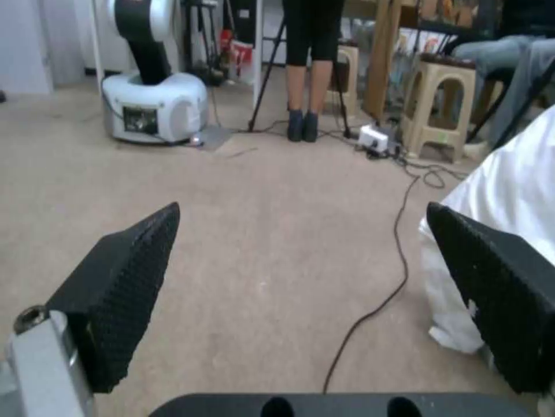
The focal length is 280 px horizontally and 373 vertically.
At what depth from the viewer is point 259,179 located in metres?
1.282

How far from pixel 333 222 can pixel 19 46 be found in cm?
214.3

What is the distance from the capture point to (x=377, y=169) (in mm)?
1492

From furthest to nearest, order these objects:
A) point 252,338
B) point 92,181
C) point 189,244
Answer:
point 92,181 → point 189,244 → point 252,338

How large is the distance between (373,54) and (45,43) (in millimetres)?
2415

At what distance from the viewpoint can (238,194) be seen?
116.8 centimetres

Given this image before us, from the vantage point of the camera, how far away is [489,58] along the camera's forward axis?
5.437 feet

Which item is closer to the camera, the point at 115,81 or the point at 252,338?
the point at 252,338

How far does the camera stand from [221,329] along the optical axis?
0.681m

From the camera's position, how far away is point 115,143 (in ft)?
4.701

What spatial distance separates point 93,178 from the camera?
1161 mm

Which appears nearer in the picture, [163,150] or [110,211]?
[110,211]

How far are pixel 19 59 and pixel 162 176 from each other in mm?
1446

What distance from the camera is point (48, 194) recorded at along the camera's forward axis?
1.035 metres

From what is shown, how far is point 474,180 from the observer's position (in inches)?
23.68

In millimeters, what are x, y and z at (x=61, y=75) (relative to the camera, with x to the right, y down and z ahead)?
(-1590, -736, 2059)

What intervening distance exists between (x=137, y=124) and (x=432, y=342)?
1424 millimetres

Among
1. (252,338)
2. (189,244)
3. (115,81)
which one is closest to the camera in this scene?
(252,338)

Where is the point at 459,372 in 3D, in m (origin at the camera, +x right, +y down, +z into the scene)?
(0.424, 0.286, 0.650)

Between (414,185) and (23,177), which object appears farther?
(414,185)

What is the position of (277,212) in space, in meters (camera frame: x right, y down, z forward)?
(-0.001, 0.012, 1.097)

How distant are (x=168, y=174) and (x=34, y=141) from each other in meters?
0.723

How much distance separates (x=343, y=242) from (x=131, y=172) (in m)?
0.915
